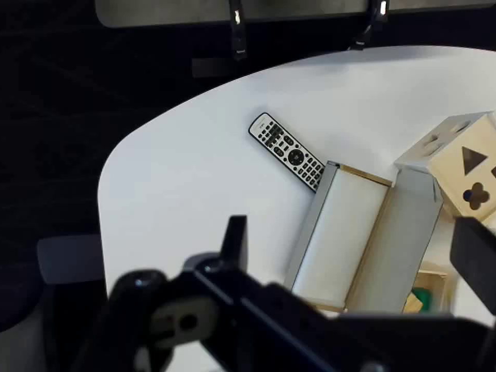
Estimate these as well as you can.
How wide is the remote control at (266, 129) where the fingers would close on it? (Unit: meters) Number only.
0.049
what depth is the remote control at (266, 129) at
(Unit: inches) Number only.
27.3
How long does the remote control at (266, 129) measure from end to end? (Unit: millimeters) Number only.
163
